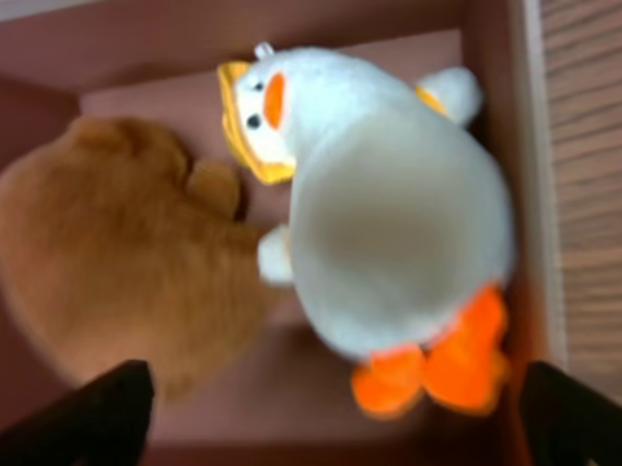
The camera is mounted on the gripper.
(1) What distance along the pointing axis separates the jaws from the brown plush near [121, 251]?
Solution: 1.7 inches along the approach axis.
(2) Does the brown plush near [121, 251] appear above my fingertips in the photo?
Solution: Yes.
